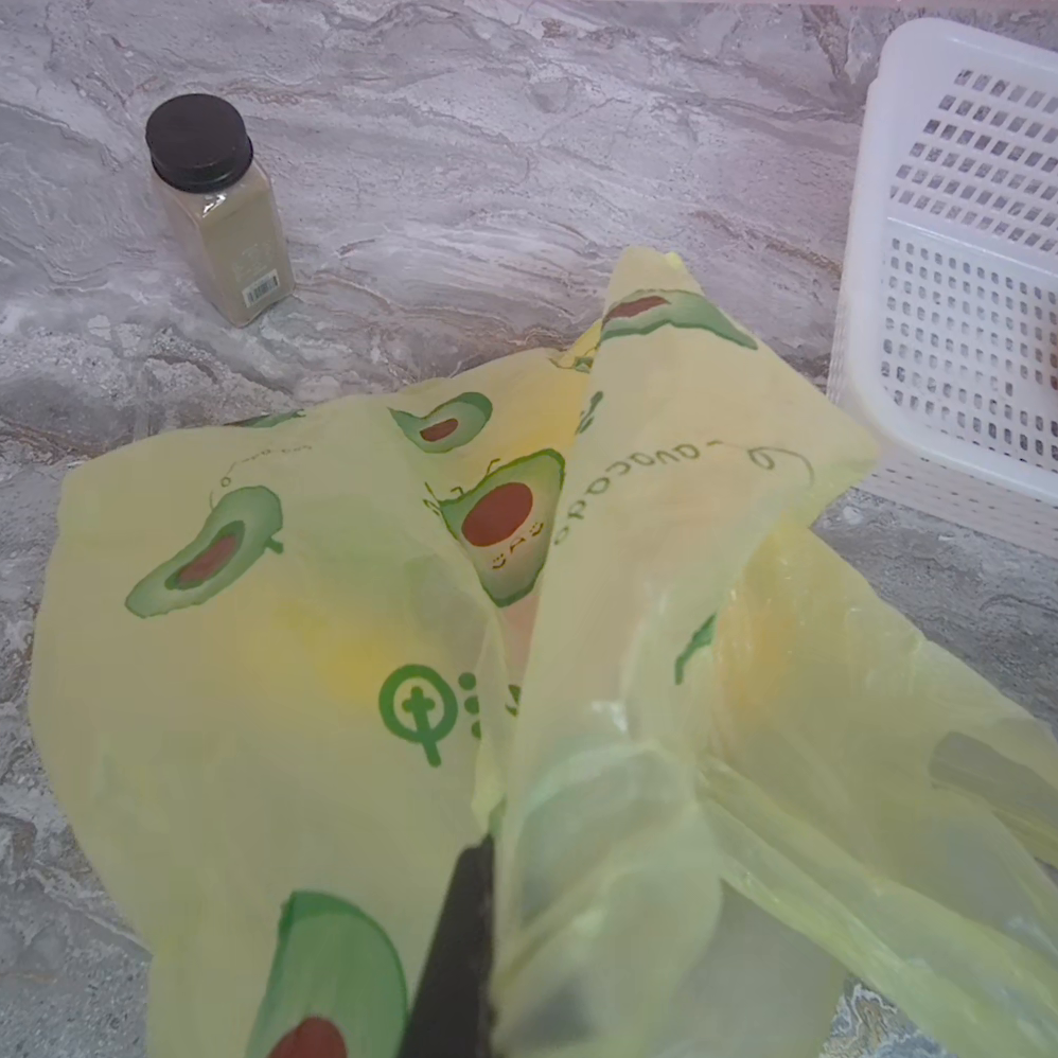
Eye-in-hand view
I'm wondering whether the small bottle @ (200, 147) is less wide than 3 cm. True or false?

false

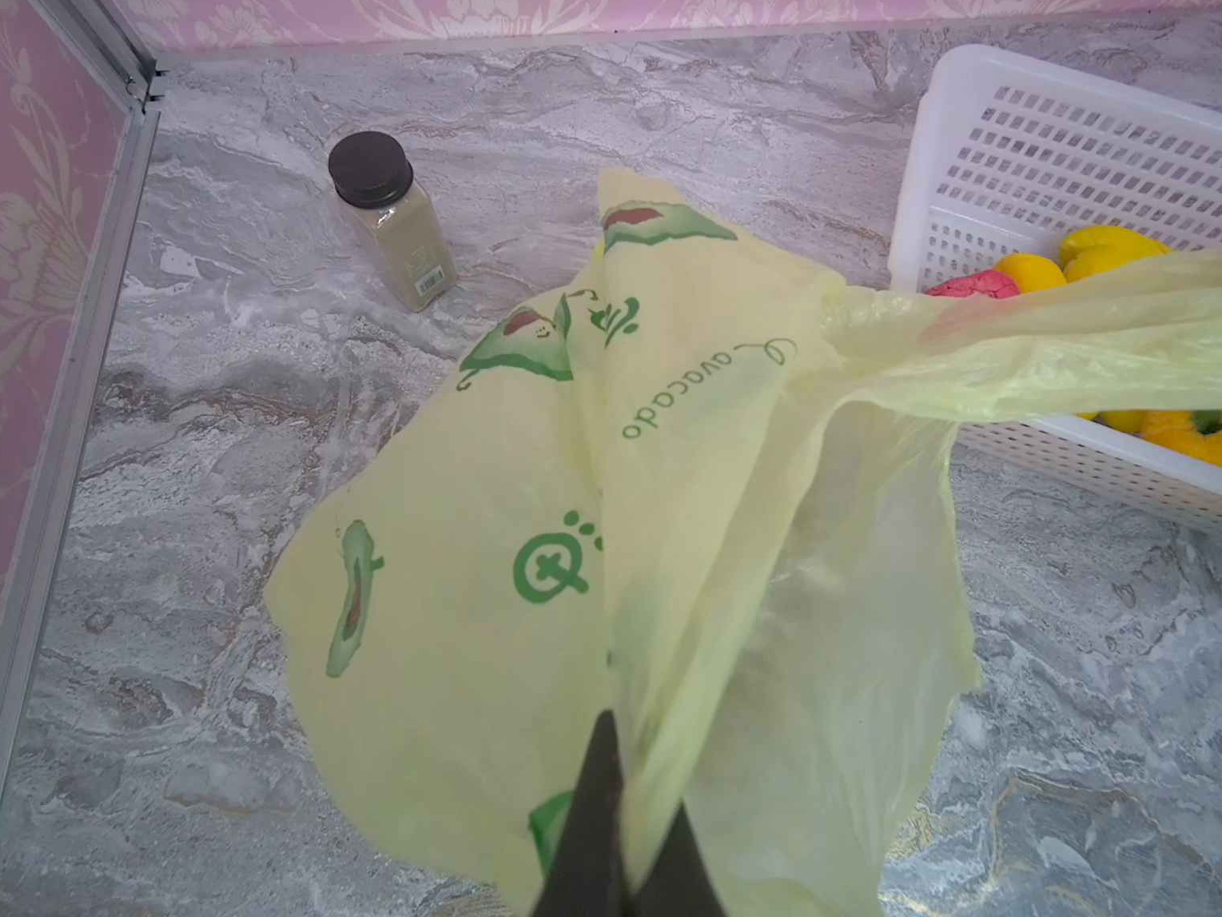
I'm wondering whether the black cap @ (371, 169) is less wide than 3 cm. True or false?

false

